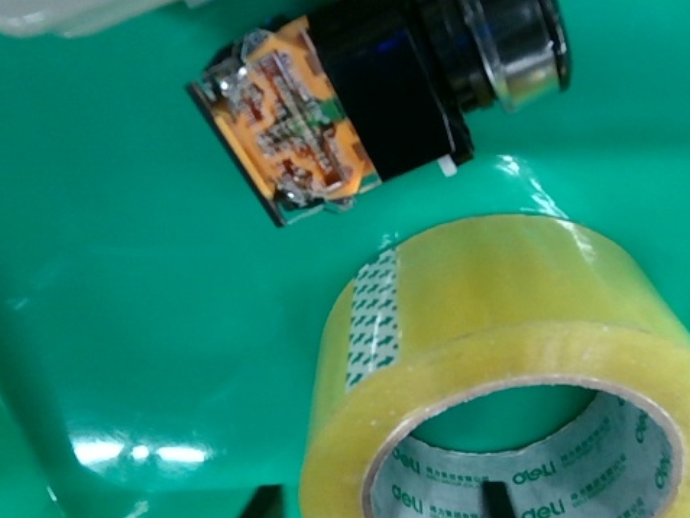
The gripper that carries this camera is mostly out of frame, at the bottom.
How big is the sideways gap from the hand to the tape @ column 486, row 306, and which way? 25mm to the right
Is the target, the green tray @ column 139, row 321, left or right of where the fingers are? left
In the wrist camera's image, what's the vertical gap between the tape and the gripper's pointing direction? 64mm up
